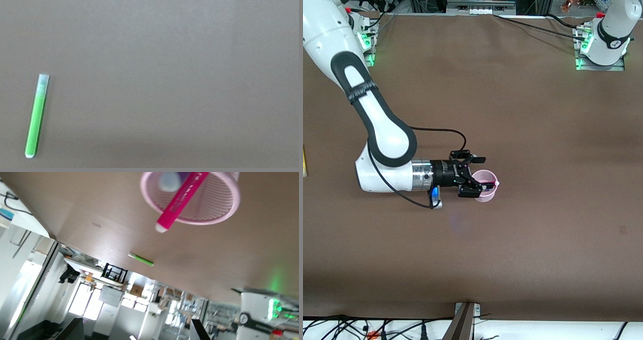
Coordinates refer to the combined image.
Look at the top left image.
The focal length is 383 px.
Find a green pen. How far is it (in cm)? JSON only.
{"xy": [36, 116], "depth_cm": 57.2}
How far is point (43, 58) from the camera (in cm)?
57.2
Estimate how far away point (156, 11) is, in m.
0.559
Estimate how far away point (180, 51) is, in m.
0.565
